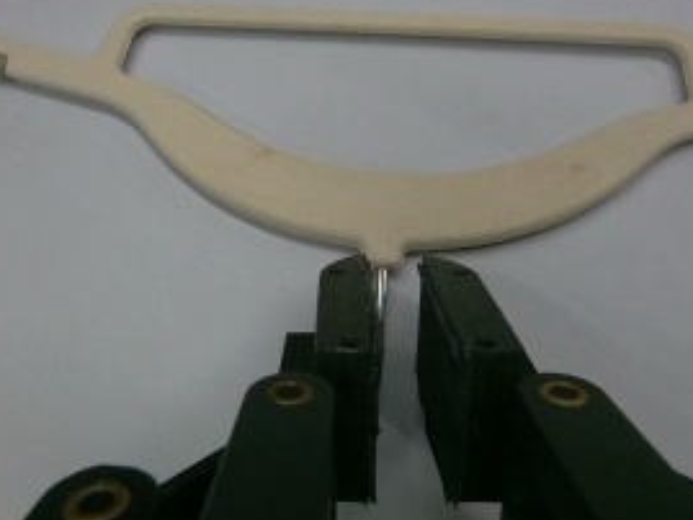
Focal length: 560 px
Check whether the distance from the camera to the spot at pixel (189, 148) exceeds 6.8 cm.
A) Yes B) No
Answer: A
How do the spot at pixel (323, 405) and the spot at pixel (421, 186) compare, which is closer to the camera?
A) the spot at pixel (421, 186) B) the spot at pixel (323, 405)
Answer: B
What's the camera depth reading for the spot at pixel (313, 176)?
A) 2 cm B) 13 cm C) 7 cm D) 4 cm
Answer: B
